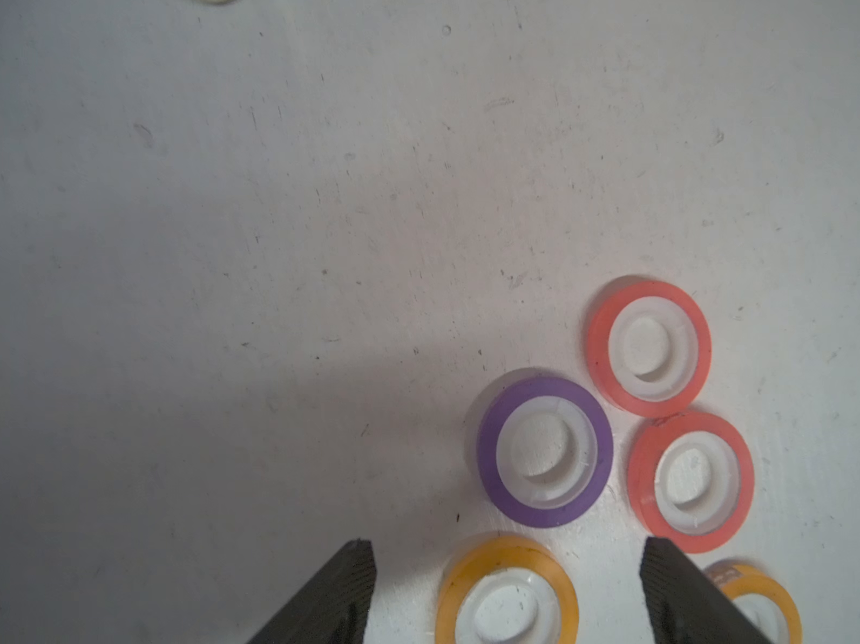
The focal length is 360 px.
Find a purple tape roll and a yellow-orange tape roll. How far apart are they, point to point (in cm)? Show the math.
Purple tape roll: pixel (547, 499), depth ≈ 14.4 cm
Yellow-orange tape roll: pixel (493, 566), depth ≈ 13.5 cm
Difference across the image ≈ 3.0 cm
Depth difference = 14.4 - 13.5 = 0.9 cm
Straight-line distance = √(difference across the image² + depth difference²) = √(3.0² + 0.9²) = 3.1 cm
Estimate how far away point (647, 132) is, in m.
0.160
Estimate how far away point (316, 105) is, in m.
0.133
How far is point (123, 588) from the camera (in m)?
0.121
